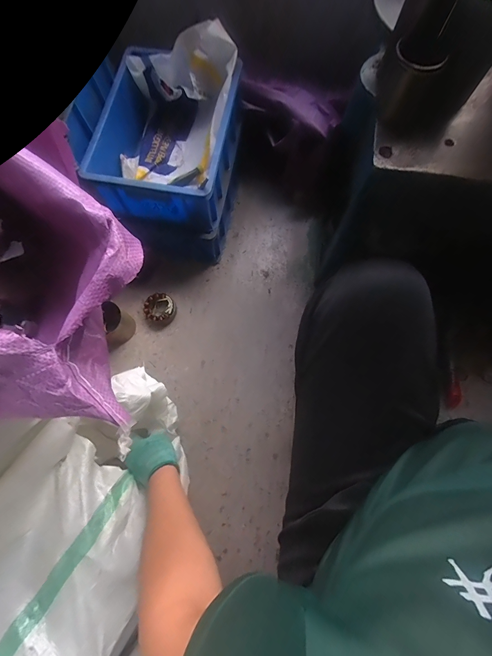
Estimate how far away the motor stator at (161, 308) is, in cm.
86.8
